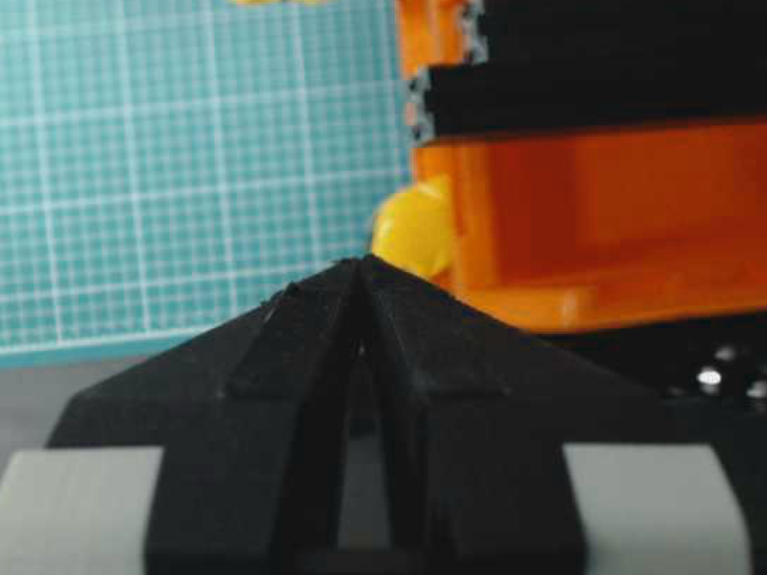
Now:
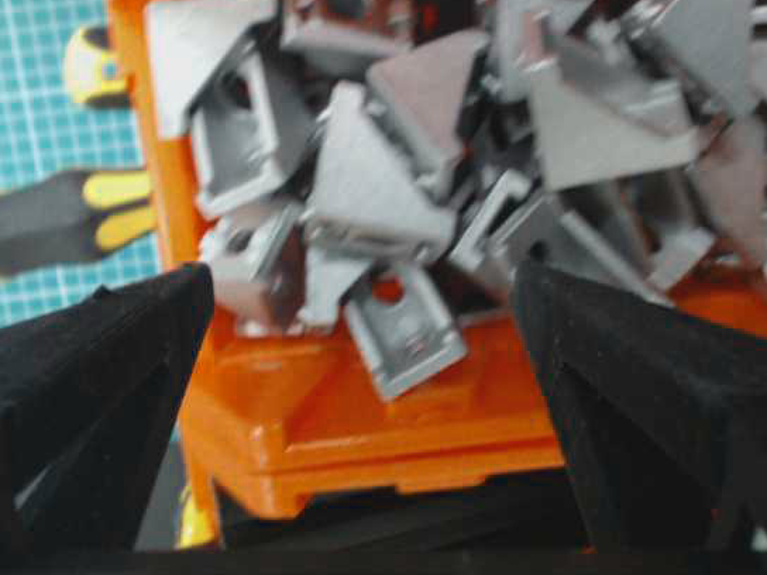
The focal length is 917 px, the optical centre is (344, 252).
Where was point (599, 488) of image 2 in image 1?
on the gripper
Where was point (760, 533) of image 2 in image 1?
on the gripper
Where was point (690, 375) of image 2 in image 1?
on the gripper
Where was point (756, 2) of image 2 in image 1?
out of view
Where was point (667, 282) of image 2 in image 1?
out of view
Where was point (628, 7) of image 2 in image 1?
out of view
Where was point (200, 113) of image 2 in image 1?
out of view
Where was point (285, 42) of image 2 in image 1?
out of view
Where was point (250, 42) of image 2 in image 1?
out of view
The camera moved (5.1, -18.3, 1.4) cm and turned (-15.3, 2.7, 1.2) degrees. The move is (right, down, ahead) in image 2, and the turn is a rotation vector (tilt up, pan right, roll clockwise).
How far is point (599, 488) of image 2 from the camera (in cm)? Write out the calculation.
In image 1: it moves with the camera, so can't triangulate
Depth ≈ 11.8 cm
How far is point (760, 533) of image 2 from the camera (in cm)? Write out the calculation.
In image 1: it moves with the camera, so can't triangulate
Depth ≈ 7.7 cm
